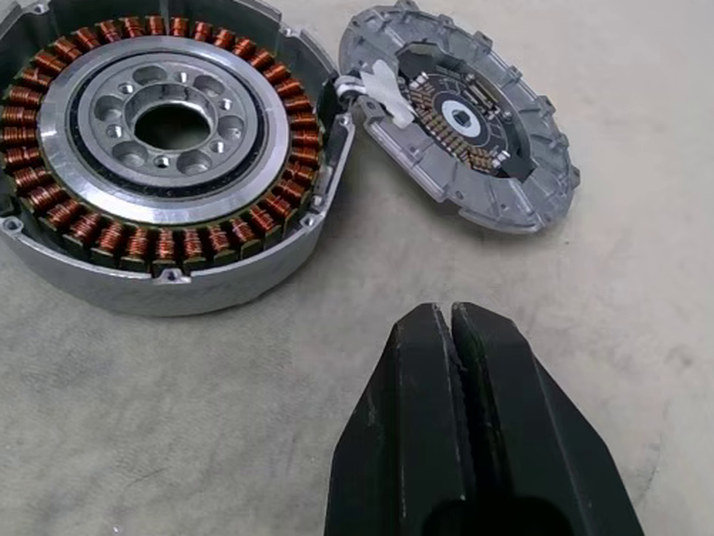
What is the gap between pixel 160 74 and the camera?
14.7 cm

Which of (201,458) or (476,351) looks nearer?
(476,351)

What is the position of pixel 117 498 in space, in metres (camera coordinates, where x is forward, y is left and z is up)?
(0.123, 0.052, -0.050)

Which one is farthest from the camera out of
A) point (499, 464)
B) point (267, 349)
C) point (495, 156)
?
point (495, 156)

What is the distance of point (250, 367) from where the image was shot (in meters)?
0.14

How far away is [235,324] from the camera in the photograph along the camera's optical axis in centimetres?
14.6

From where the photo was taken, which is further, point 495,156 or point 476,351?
point 495,156

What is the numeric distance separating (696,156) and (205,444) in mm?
223

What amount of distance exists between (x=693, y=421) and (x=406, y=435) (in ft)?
0.50

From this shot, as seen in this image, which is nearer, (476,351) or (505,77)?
(476,351)

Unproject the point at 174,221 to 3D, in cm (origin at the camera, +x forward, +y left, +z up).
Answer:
(13.0, 4.2, 1.1)

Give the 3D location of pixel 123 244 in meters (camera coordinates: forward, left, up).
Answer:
(0.128, 0.053, 0.005)

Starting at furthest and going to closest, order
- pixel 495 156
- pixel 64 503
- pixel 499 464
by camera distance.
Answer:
pixel 495 156, pixel 64 503, pixel 499 464

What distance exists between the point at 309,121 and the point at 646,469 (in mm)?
139

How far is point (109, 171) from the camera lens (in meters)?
0.13

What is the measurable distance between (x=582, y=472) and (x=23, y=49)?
0.506ft

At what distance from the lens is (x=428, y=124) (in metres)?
0.17

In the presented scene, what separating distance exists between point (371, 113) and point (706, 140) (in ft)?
0.57

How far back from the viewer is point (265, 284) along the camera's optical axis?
0.14 meters

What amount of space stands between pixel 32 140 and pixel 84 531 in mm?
87

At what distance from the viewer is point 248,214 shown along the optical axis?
13.8cm

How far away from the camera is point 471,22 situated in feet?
0.75

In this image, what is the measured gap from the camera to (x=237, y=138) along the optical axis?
146mm
